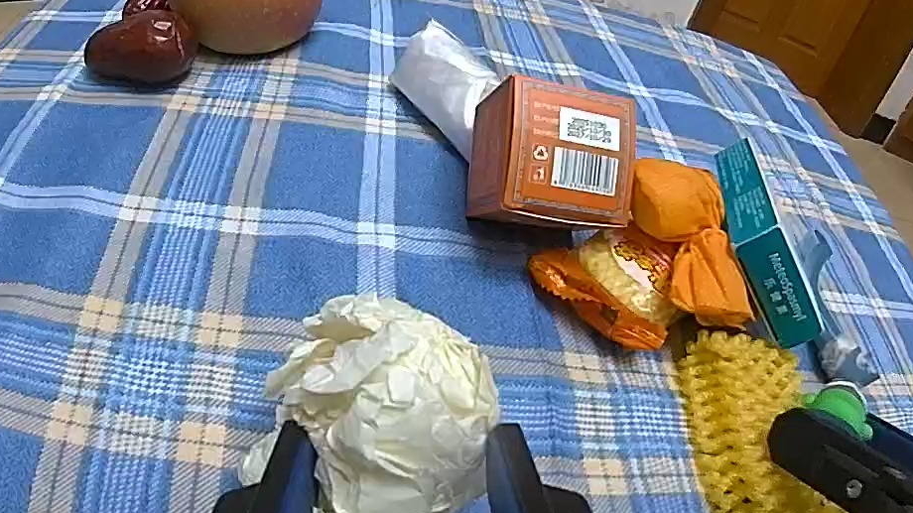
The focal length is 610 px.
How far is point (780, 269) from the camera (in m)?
0.174
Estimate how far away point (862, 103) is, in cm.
175.2
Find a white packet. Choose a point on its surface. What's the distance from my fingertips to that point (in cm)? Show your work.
Where the fingertips would meet: at (408, 442), depth ~ 13.1 cm
White packet: at (436, 72), depth ~ 24.3 cm
Ahead = object depth - fingertip depth = 24.3 - 13.1 = 11.2 cm
Right of the fingertips ~ 1.1 cm
Down from the fingertips ~ -12.2 cm
Straight-line distance = sqrt(ahead**2 + right**2 + down**2) = sqrt(11.2**2 + 1.1**2 + (-12.2)**2) = 16.6 cm
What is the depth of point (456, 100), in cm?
23.6
